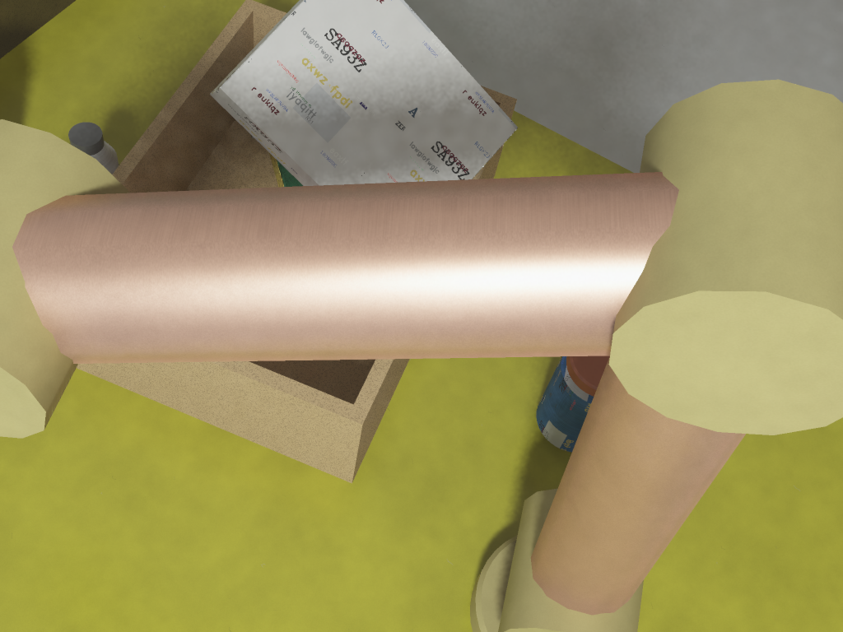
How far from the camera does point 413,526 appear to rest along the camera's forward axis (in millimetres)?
875

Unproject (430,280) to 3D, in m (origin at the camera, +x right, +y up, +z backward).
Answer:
(0.003, 0.014, -0.400)

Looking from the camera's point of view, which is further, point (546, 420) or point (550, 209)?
point (546, 420)

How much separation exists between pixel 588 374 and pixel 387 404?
0.195 metres

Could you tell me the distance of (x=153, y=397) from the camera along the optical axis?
2.962ft

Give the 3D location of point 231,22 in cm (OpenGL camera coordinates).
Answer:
(-19.3, 29.8, -101.0)

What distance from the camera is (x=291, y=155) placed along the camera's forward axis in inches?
33.50

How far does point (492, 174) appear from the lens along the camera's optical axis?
3.522 ft

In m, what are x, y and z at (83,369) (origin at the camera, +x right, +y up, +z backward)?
(-0.309, -0.049, -0.910)

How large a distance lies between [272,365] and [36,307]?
1.693 feet

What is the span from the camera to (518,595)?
732 millimetres

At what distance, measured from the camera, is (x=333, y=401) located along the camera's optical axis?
2.613ft

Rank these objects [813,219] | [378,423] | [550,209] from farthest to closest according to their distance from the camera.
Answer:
[378,423], [550,209], [813,219]

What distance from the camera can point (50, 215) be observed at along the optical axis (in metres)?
0.433

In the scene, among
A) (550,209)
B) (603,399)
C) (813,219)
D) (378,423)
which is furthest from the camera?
(378,423)

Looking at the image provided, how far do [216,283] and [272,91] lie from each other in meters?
0.464

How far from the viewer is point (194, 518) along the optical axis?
2.802 ft

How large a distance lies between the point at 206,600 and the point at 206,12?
70.2cm

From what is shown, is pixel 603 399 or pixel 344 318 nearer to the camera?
pixel 344 318

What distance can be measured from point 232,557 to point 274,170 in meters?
0.420

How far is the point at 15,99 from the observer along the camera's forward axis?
3.526ft

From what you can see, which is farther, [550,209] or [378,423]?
[378,423]
